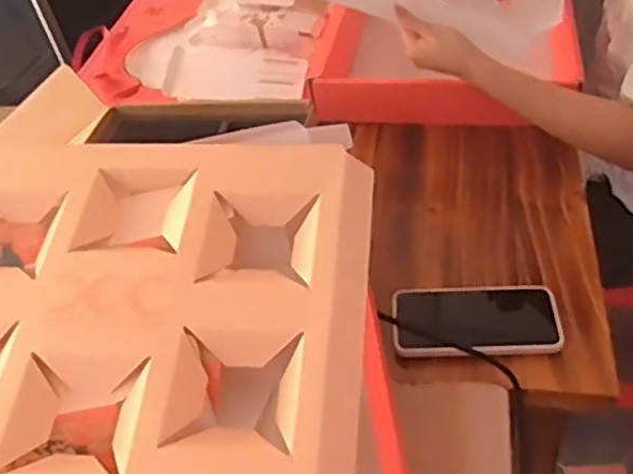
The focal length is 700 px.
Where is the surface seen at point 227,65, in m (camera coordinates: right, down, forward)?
(-0.122, -0.240, 0.993)

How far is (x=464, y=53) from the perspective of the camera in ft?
2.620

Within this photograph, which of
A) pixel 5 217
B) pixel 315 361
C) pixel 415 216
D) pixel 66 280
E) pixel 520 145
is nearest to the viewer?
pixel 315 361

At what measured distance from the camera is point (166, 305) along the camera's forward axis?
52.6 cm

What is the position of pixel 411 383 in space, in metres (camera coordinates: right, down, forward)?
(0.086, 0.132, 0.628)

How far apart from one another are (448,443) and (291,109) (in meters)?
0.447

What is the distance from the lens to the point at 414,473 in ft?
1.799

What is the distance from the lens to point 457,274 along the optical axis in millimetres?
712

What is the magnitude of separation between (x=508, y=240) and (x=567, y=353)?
0.155 meters

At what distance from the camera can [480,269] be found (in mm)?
712

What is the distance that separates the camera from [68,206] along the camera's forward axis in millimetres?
591

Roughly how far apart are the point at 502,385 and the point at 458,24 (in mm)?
466

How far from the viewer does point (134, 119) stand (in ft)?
2.933

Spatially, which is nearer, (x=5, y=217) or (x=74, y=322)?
(x=74, y=322)

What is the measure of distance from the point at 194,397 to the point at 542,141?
1.828 ft

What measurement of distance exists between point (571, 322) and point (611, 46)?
440mm

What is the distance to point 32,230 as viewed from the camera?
61.4cm

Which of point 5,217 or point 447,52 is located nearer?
point 5,217

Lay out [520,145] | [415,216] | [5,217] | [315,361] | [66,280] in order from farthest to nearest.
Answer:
[520,145]
[415,216]
[5,217]
[66,280]
[315,361]

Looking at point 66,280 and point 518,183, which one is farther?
point 518,183

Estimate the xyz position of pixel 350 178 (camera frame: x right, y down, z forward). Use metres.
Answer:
(0.028, -0.047, 0.566)

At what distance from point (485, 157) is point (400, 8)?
0.207 m

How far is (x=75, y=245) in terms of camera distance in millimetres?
568
